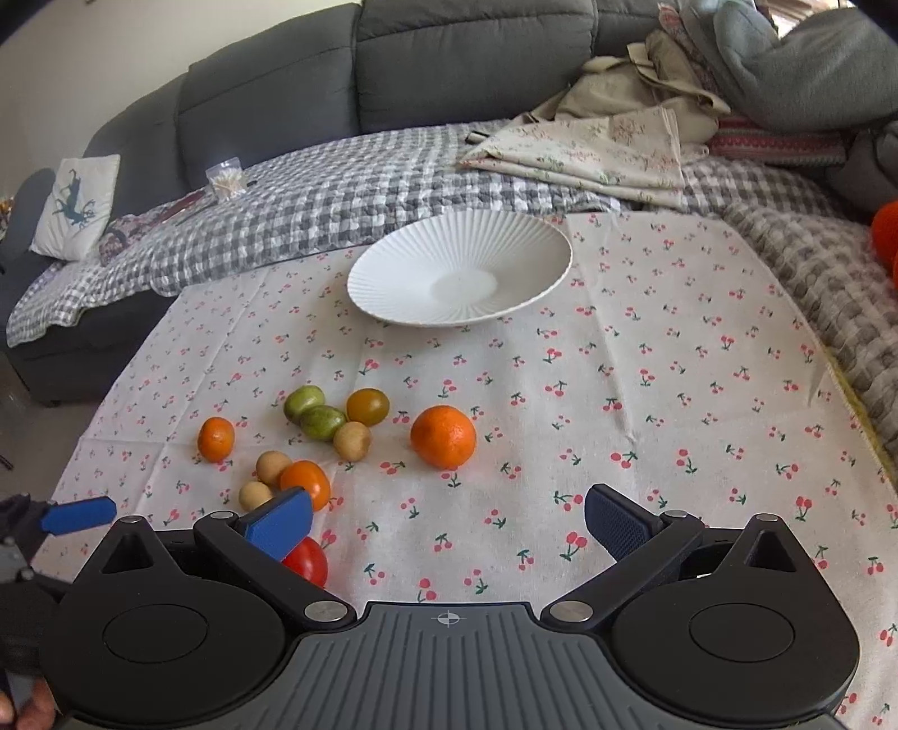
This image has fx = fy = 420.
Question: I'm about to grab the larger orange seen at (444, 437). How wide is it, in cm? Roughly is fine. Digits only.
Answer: 4

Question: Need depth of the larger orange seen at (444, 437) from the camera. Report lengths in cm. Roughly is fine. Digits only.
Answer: 25

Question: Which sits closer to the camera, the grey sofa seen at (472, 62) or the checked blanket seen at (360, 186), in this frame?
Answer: checked blanket

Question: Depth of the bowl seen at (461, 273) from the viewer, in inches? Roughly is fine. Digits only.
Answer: 17

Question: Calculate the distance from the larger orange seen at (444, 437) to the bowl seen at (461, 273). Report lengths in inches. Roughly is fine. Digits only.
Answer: 9

